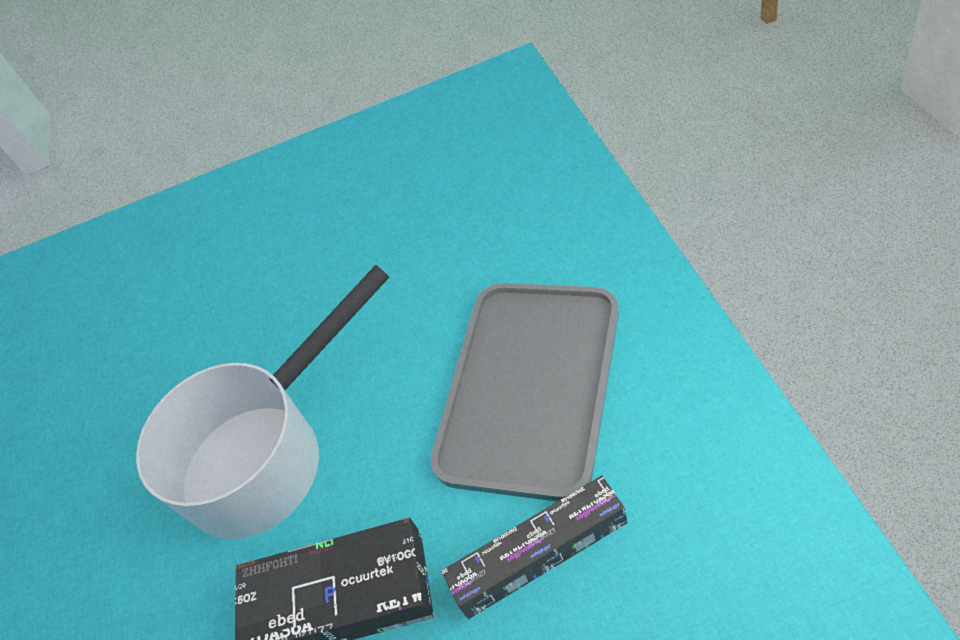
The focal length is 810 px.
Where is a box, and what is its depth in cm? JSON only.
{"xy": [534, 547], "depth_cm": 76.3}
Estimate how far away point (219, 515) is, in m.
0.831
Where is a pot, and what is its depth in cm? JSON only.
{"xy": [239, 437], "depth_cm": 95.9}
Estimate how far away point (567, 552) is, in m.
0.778
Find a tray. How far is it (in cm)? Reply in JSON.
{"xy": [528, 391], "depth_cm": 91.1}
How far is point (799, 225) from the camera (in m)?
1.833
